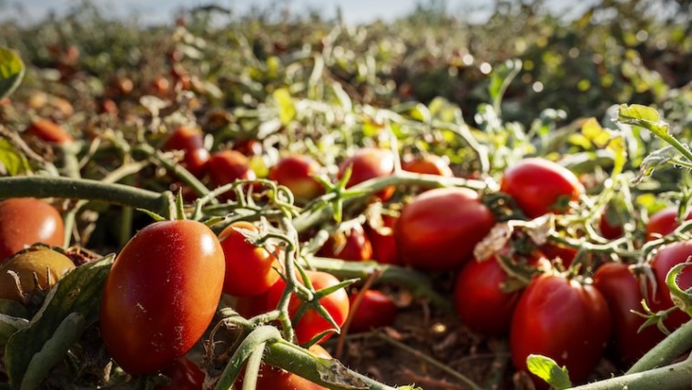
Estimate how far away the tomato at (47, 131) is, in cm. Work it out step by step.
Opposite edges: (33, 121), (71, 141)
Physical span ≈ 3.5 cm
Span in the image = √((71 − 33)² + (141 − 121)²) = 43 px
Focal length ≈ 600 px
Distance = focal length × physical span / span in the image = 600 × 3.5 / 43 = 48.8 cm
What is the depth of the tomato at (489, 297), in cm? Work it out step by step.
Opposite edges: (492, 256), (492, 334)
Physical span ≈ 4.6 cm
Span in the image = 334 − 256 = 78 px
Distance = focal length × physical span / span in the image = 600 × 4.6 / 78 = 35.4 cm
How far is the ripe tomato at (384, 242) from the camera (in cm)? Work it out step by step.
Opposite edges: (382, 215), (388, 263)
Physical span ≈ 3.5 cm
Span in the image = √((388 − 382)² + (263 − 215)²) = 48 px
Distance = focal length × physical span / span in the image = 600 × 3.5 / 48 = 43.8 cm
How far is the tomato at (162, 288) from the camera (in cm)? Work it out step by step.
Opposite edges: (159, 221), (159, 371)
Physical span ≈ 5.4 cm
Span in the image = 371 − 221 = 150 px
Distance = focal length × physical span / span in the image = 600 × 5.4 / 150 = 21.6 cm
